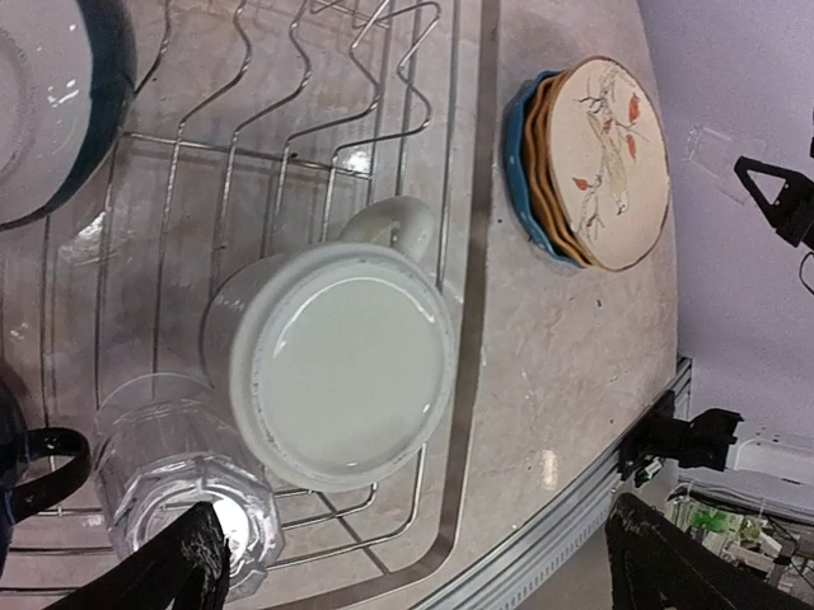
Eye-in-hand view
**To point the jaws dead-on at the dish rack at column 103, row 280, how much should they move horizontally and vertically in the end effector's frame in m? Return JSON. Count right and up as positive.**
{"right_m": -0.160, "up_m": 0.012}

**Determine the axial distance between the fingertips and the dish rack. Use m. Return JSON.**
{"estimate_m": 0.122}

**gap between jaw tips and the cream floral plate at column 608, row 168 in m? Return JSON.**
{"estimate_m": 0.383}

